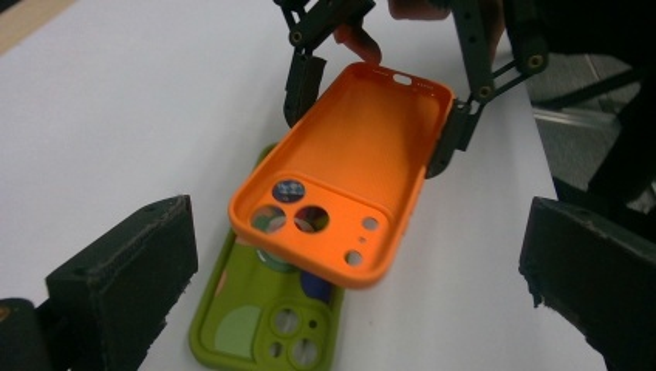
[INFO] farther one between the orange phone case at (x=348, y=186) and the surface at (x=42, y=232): the surface at (x=42, y=232)
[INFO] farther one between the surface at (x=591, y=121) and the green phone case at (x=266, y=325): the surface at (x=591, y=121)
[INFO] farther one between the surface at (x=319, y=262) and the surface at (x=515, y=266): the surface at (x=515, y=266)
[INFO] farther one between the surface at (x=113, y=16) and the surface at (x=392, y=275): the surface at (x=113, y=16)
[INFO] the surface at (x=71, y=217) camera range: 218 mm
